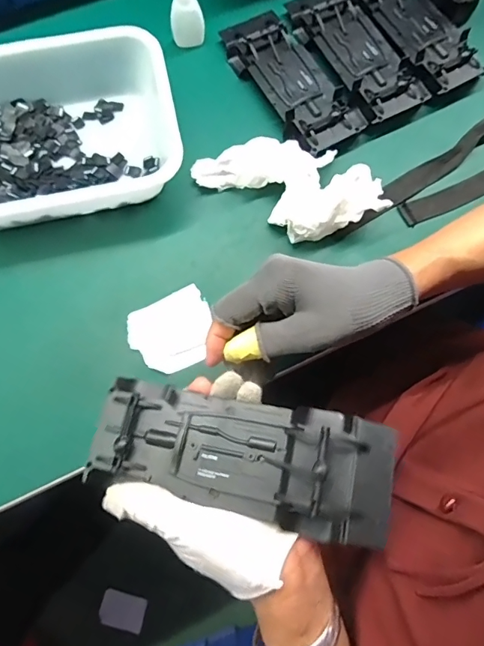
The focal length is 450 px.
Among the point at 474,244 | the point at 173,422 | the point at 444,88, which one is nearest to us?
the point at 173,422

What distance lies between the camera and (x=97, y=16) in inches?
21.42

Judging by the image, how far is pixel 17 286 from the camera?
43.4 cm

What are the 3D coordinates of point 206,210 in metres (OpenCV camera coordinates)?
(-0.036, -0.115, 0.457)

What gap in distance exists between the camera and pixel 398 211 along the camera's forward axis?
452 millimetres

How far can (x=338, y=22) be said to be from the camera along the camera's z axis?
0.495 m

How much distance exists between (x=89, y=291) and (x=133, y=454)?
0.197 meters

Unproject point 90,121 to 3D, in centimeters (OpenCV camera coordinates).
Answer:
(-16.3, -21.7, 48.2)

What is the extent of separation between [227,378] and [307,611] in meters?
0.154

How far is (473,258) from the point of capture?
1.133ft

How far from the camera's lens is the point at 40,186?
446mm

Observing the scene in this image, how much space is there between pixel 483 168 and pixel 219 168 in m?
0.277

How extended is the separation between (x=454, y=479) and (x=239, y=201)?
12.37 inches

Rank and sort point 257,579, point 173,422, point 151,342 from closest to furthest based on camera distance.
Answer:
point 257,579 → point 173,422 → point 151,342

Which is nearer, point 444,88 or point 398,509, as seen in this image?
point 398,509

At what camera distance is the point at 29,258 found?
1.444ft

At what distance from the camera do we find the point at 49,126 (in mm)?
475

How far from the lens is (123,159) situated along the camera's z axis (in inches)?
18.53

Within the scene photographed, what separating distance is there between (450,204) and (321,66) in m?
0.202

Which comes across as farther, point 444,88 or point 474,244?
point 444,88

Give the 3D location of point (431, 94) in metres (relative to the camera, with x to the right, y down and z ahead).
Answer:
(0.201, -0.244, 0.476)

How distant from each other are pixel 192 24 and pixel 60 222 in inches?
10.28

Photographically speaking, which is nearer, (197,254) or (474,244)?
(474,244)
